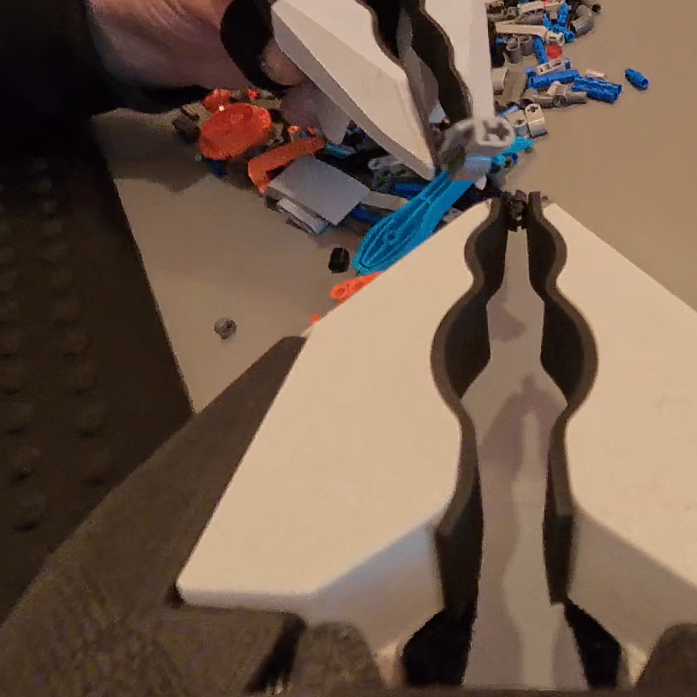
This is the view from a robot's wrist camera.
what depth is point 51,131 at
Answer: 0.444 m
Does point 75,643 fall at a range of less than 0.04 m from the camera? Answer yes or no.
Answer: no
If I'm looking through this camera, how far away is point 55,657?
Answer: 0.069 m
